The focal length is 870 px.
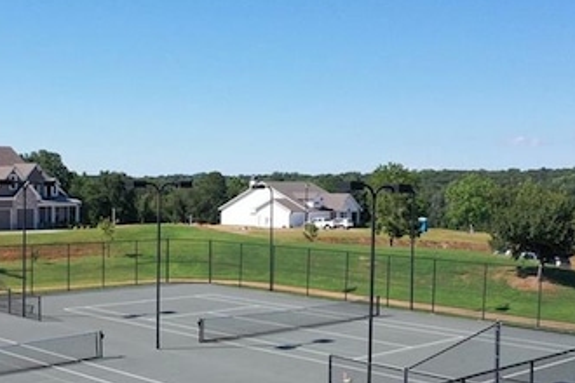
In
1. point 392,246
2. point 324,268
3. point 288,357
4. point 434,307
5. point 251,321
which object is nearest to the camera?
point 288,357

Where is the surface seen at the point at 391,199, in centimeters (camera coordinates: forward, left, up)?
(7680, -878, -73)

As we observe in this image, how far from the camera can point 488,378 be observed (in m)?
26.9

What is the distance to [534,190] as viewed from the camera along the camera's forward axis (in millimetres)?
54707

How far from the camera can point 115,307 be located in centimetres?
4348

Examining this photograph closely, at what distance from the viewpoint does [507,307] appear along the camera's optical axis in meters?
47.8

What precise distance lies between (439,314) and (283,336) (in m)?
12.6

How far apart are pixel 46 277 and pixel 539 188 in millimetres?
31186

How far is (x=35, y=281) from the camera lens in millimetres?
53058

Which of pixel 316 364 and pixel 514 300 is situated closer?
pixel 316 364

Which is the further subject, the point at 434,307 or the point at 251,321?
the point at 434,307

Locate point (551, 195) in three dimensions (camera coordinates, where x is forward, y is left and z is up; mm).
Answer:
(52302, -14946, -319)

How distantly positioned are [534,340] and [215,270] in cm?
2720

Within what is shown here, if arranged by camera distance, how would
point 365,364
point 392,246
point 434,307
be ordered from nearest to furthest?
point 365,364, point 434,307, point 392,246

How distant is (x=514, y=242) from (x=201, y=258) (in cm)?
2225

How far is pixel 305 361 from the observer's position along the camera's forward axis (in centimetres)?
3080

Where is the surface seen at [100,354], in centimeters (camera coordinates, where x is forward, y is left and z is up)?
(2980, 652, -569)

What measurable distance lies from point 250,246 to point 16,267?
59.7 ft

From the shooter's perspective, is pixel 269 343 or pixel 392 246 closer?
pixel 269 343

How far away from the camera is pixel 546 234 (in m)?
50.4

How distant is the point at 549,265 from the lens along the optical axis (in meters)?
56.0

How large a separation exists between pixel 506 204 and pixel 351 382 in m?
36.7

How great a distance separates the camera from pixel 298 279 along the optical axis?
190 feet
